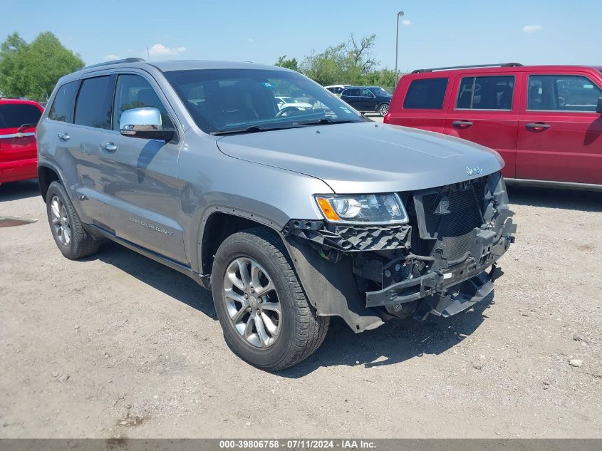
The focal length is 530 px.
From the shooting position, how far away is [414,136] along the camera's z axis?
3.86 meters

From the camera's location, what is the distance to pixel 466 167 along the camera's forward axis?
330 cm

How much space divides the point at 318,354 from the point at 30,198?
7.90m

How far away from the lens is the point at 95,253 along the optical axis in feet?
19.5

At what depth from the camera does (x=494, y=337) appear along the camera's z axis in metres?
3.81

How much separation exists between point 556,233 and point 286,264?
14.6ft

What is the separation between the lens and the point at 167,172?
3.79 m

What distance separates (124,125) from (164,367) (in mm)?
1695

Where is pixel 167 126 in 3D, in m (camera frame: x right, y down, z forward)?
(-0.98, -0.73, 3.88)

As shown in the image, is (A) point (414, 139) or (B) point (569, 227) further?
(B) point (569, 227)

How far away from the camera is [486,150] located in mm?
3807

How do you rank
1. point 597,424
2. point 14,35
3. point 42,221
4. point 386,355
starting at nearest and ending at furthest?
point 597,424 < point 386,355 < point 42,221 < point 14,35

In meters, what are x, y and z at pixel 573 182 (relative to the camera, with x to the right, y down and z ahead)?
(3.70, -0.59, 7.13)

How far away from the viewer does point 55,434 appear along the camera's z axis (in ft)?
9.63

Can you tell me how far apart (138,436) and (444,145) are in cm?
265

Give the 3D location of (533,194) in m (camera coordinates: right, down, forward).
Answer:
(3.69, -0.50, 8.34)

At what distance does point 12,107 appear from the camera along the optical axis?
9.54 metres

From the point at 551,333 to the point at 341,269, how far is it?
1.87 metres

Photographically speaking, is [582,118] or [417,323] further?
[582,118]

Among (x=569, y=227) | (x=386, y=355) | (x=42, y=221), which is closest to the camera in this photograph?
(x=386, y=355)

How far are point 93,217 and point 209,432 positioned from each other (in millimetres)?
2933

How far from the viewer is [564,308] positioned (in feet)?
13.8
